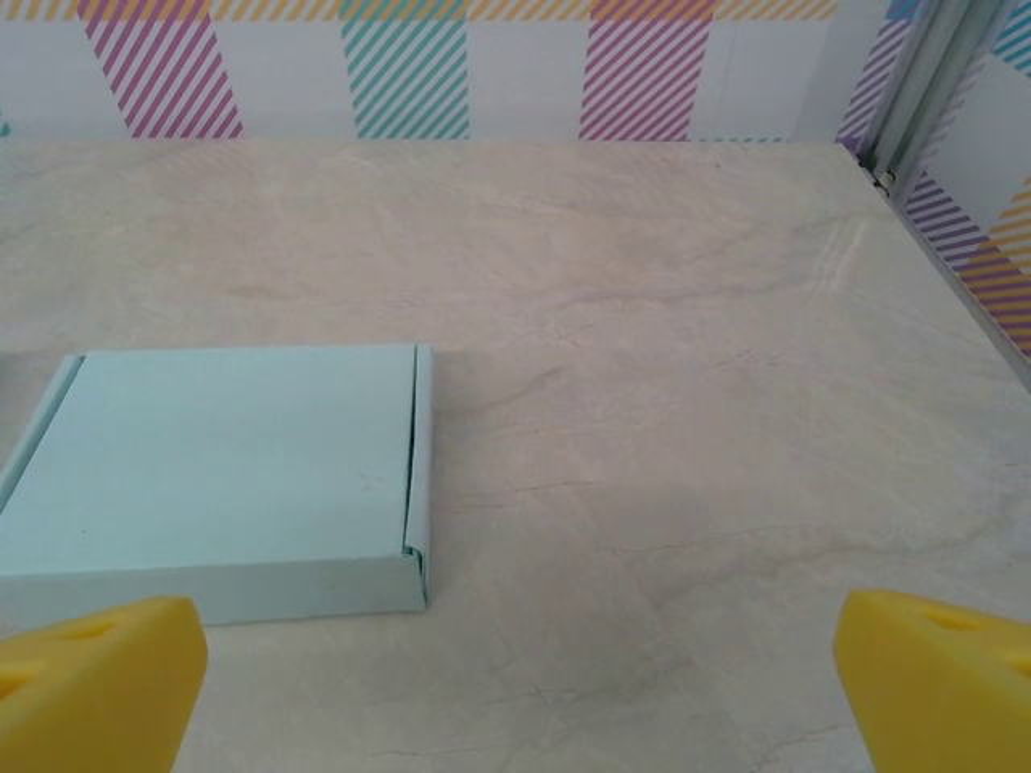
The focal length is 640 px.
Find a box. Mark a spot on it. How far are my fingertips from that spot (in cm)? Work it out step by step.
Where the fingertips would meet: at (518, 627), depth ~ 9.3 cm
Box: at (248, 482), depth ~ 22.6 cm
Forward = object depth - fingertip depth = 22.6 - 9.3 = 13.3 cm
Right of the fingertips ~ -9.4 cm
Down from the fingertips ~ -0.1 cm
Distance = sqrt(forward**2 + right**2 + down**2) = sqrt(13.3**2 + (-9.4)**2 + (-0.1)**2) = 16.3 cm
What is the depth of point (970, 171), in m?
0.45
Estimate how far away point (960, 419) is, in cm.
30.7
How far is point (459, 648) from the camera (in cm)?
23.0
